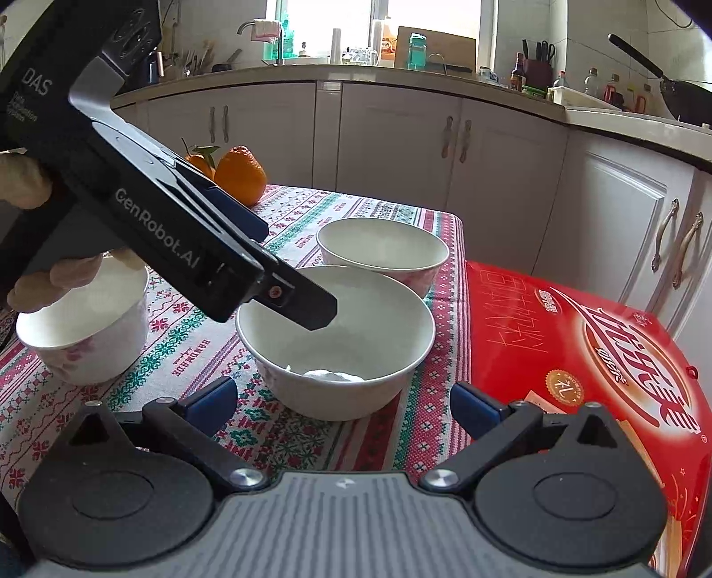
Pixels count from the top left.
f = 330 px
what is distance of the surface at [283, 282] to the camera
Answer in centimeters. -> 12.6 cm
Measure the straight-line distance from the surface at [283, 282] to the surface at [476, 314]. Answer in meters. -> 0.231 m
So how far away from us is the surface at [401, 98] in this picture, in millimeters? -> 882 mm
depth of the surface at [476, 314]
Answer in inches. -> 11.8 in
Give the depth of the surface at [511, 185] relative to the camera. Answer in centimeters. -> 94.5 cm
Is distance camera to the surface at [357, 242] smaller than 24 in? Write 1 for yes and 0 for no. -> 1
